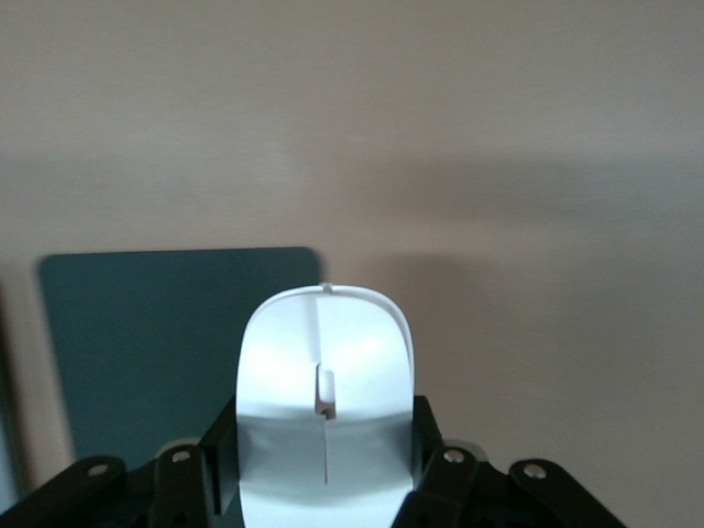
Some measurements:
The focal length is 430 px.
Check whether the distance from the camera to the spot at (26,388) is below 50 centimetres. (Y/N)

Y

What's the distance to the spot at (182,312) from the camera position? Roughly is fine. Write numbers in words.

twenty-four centimetres

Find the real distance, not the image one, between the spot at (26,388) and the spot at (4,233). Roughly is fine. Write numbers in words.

nine centimetres

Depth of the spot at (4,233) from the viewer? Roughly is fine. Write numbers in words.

twenty-three centimetres

